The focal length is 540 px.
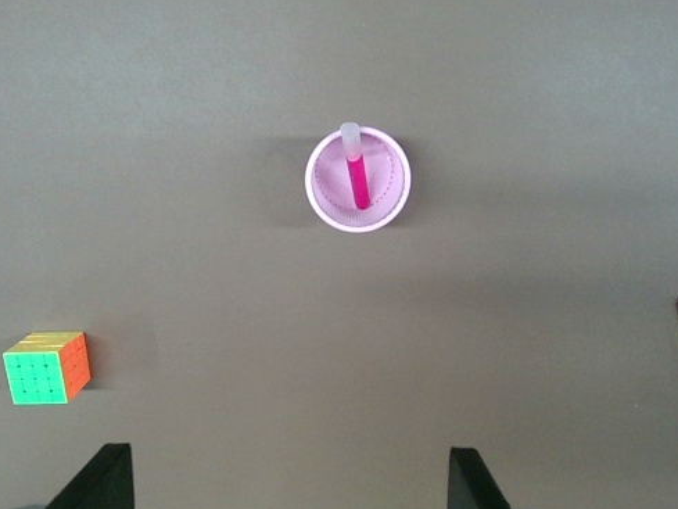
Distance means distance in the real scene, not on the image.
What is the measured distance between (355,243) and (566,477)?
382 millimetres

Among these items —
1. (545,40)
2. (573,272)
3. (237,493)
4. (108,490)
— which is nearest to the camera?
(108,490)

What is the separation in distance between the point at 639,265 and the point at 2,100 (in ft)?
2.237

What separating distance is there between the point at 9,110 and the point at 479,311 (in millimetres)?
532

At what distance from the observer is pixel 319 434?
0.621 m

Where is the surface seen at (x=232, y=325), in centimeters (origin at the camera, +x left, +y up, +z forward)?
(11.9, -7.9, 59.0)

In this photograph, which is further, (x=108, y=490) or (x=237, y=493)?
(x=237, y=493)

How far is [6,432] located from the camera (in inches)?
24.35

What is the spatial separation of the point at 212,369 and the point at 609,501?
0.501 m

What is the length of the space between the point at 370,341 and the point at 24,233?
0.393 metres

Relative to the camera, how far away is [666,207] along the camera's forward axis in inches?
22.15

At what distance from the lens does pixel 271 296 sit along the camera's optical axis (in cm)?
58.3

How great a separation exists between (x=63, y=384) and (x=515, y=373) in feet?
1.604

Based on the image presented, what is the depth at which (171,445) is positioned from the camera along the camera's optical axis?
62.4 centimetres

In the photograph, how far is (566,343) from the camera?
1.957ft

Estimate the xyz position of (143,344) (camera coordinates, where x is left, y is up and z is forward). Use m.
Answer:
(0.221, -0.102, 0.595)

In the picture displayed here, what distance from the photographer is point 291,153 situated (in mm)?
548

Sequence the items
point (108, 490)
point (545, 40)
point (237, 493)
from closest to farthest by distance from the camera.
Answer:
point (108, 490) → point (545, 40) → point (237, 493)

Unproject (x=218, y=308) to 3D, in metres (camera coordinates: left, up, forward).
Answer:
(0.133, -0.060, 0.586)

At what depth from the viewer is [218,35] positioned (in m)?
0.522

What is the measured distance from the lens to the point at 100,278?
0.577 meters

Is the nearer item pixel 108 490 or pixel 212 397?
pixel 108 490

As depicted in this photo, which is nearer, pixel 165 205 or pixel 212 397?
pixel 165 205
